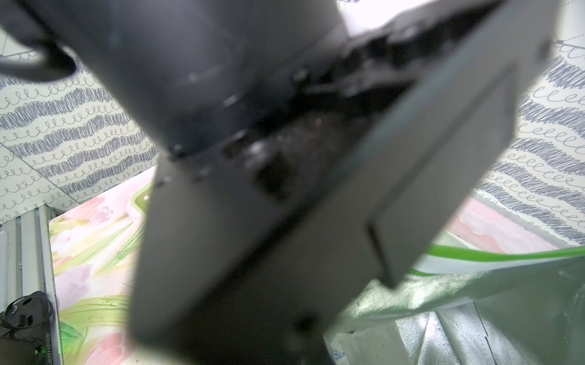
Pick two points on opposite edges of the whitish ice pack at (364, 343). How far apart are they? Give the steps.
Physical size ≈ 10.2 cm
Endpoints: (331, 343), (402, 343)
Size in pixels = 402 - 331 = 71 px
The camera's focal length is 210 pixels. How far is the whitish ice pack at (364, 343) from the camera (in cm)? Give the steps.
Distance = focal length × physical size / size in pixels = 210 × 10.2 / 71 = 30.2 cm
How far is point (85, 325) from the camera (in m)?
0.32
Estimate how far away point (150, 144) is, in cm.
55.0
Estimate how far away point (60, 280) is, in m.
0.36
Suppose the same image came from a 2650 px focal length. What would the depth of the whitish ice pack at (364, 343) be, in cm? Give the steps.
Distance = focal length × physical size / size in pixels = 2650 × 10.2 / 71 = 380.7 cm
